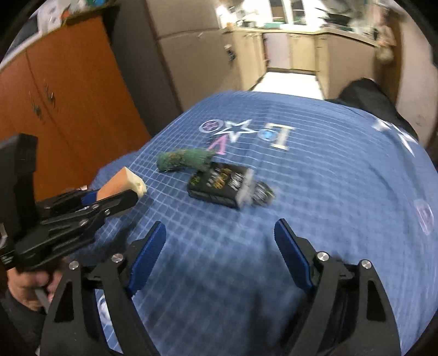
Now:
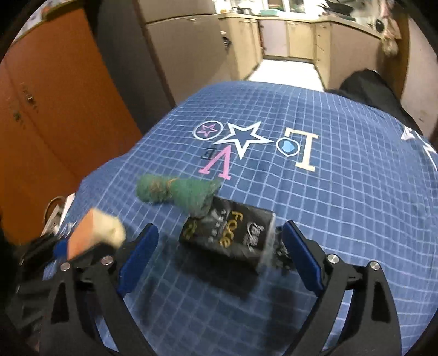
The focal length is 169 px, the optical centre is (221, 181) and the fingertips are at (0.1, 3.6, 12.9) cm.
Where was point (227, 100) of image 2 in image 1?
[227, 105]
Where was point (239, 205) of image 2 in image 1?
[228, 165]
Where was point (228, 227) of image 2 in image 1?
[220, 174]
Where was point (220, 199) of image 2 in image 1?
[216, 162]
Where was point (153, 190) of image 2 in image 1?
[169, 160]
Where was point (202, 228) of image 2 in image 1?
[203, 179]
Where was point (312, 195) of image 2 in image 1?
[284, 164]
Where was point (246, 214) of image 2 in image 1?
[233, 169]
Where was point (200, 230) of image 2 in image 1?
[201, 180]
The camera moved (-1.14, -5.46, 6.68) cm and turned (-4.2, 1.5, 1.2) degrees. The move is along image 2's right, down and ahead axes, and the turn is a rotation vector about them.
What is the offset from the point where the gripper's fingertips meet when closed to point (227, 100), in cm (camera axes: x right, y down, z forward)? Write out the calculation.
Same point in image 1: (227, 105)
Lens distortion: too large to triangulate
Depth by eye: about 28.8 cm
Right of the camera: about 1.3 cm
Down from the camera: about -15.1 cm
Offset = (right, down, depth) - fingertips = (1.3, -15.1, 28.8) - (0.1, 3.6, 12.9) = (1.2, -18.7, 15.9) cm
Between the fingers? no
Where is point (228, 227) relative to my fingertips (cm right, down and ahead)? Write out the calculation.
Same point in image 1: (220, 174)
Lens distortion: small
With the camera's turn undone = (220, 174) rotated by (4.2, -1.5, -1.2) degrees = (215, 162)
Disparity in y = 162 - 227 = -65 px
Pixels from centre = 162 - 181 = -19 px
Depth = (focal length * move down - pixels from centre * move ahead) / disparity = (169 * (-5.46) - (-19) * 6.68) / (-65) = (-922.74 - (-126.92)) / (-65) = -795.82 / (-65) = 12.2 cm
Right of the camera = (x - centre x) * depth / focal length = (228 - 221) * 12.2 / 169 = 0.5 cm
Down from the camera = (y - centre y) * depth / focal length = (227 - 181) * 12.2 / 169 = 3.3 cm
Offset = (right, down, depth) - fingertips = (0.5, 3.3, 12.2) - (0.1, 3.6, 12.9) = (0.4, -0.3, -0.7) cm
Between the fingers? yes
